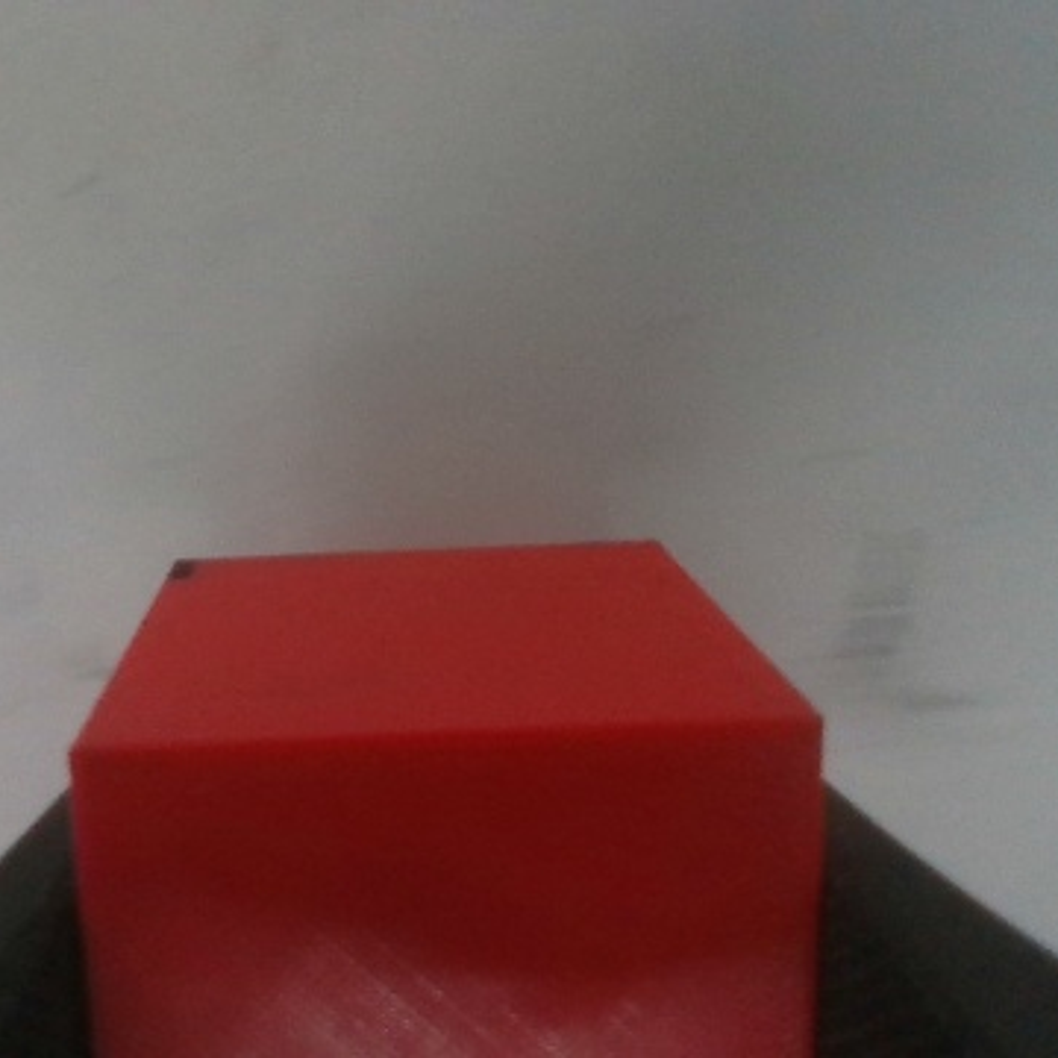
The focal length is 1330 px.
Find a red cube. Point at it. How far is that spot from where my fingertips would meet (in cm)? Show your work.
Where the fingertips would meet: at (452, 855), depth ≈ 11.9 cm
Red cube: at (445, 762), depth ≈ 9.6 cm
Ahead = object depth − fingertip depth = 9.6 − 11.9 = -2.3 cm
Right of the fingertips ≈ -0.1 cm
Down from the fingertips ≈ -1.2 cm
Distance = √(ahead² + right² + down²) = √((-2.3)² + (-0.1)² + (-1.2)²) = 2.6 cm
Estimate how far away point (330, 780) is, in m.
0.096
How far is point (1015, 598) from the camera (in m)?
0.166
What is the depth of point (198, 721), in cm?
10.0
